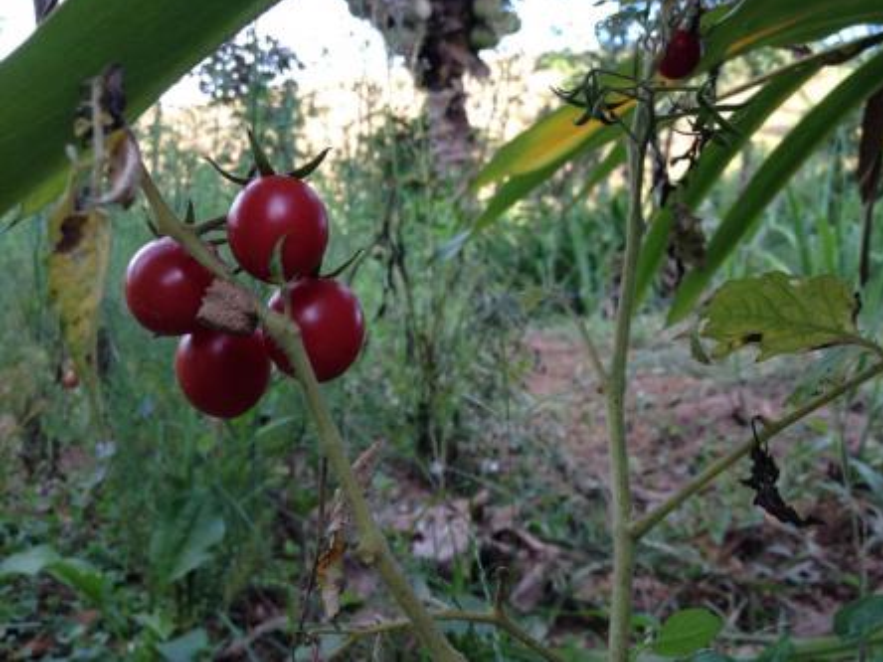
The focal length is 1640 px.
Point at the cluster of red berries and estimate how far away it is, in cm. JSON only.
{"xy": [253, 247], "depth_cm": 30.4}
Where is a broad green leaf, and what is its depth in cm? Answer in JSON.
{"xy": [800, 154], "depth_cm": 67.4}
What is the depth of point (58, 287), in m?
0.265
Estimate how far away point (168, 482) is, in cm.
80.6
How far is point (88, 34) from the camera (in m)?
0.303
